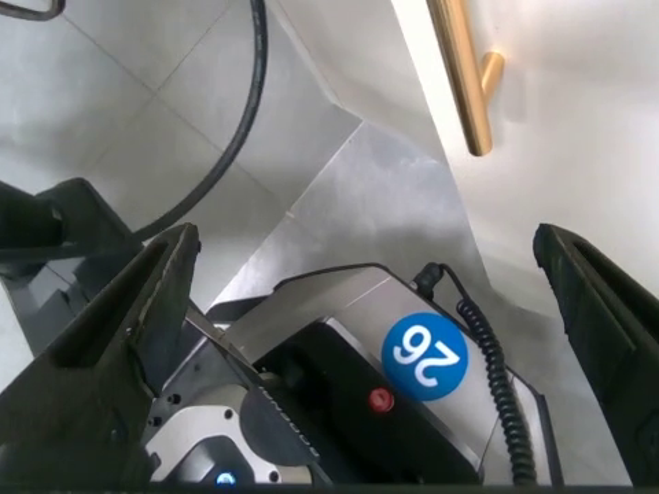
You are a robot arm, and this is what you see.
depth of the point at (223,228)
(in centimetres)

88.3cm

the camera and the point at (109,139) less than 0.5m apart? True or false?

false

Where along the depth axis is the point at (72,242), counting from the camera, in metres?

0.433m

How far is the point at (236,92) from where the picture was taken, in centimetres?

71.7cm

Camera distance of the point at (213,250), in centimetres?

90.3cm

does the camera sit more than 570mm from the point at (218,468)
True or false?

false

